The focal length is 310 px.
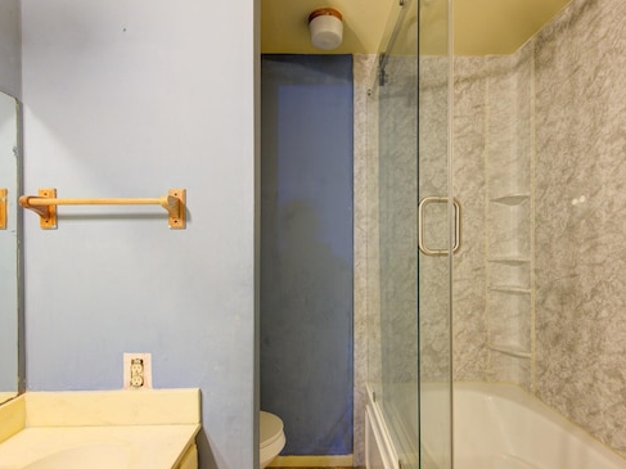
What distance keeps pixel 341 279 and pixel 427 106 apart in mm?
1168

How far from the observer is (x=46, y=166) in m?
1.10

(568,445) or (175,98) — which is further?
(568,445)

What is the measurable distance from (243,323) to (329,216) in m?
1.01

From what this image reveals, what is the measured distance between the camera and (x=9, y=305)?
1034 mm

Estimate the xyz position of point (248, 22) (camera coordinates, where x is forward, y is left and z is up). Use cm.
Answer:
(111, 22, 72)

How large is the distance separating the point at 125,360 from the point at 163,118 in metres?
0.83

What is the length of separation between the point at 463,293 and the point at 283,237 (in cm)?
113

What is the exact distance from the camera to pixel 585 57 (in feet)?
4.49

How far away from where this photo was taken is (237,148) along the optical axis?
110 cm

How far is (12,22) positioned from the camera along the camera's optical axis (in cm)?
109

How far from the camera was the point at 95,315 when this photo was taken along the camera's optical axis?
108 centimetres

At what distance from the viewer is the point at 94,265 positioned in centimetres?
109

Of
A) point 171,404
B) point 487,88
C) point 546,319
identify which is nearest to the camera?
point 171,404

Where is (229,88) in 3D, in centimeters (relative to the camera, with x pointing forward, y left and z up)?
(111, 28, 50)

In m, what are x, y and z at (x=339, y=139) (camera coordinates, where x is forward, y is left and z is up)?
(1.95, -0.17, 0.58)

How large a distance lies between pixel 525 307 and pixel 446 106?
1.42 m

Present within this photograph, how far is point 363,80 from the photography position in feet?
6.46

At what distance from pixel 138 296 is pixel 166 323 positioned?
13cm

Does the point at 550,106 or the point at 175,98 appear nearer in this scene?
the point at 175,98

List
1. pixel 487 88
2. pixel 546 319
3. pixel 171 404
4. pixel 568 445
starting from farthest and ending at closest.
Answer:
pixel 487 88
pixel 546 319
pixel 568 445
pixel 171 404

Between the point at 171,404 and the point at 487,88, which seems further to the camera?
the point at 487,88

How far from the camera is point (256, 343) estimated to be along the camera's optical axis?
1.11m
